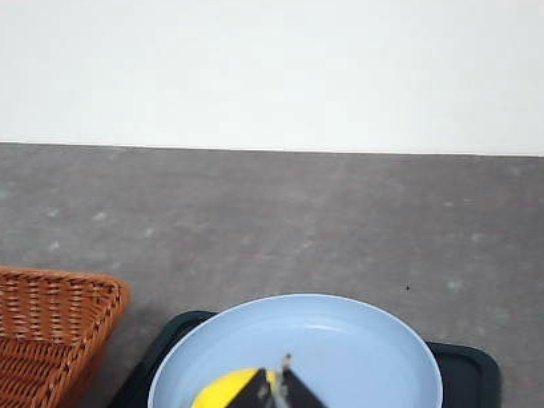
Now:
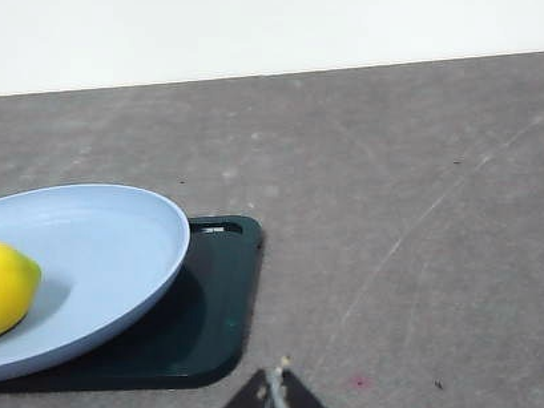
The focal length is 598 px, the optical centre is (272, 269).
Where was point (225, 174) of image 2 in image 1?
[450, 285]
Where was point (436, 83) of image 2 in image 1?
out of view
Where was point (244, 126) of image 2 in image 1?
[463, 224]
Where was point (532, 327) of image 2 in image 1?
out of view
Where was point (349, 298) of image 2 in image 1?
out of view
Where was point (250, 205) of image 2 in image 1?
[480, 330]
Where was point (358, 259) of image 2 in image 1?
out of view
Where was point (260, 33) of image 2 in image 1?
[481, 116]
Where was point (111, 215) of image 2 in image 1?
[355, 332]
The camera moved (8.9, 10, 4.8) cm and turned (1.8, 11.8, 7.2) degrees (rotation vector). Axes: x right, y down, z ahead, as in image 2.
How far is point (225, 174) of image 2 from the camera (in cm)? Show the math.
Match in image 1: (450, 285)
Lens distortion: small
Corrected for the turn = (450, 285) rotated by (-1.8, -11.8, -7.2) degrees = (324, 289)
Parallax in y = 289 - 174 = 115 px
Pixels from centre = 289 - 269 = 20 px
Depth = (focal length × move down - pixels from centre × move ahead) / parallax = (598 × 10 - 20 × 4.8) / 115 = (5980 - 96) / 115 = 5884 / 115 = 51.2 cm
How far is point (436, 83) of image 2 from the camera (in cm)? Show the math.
Match in image 1: out of view, so can't triangulate
Estimated depth ≈ 65.0 cm
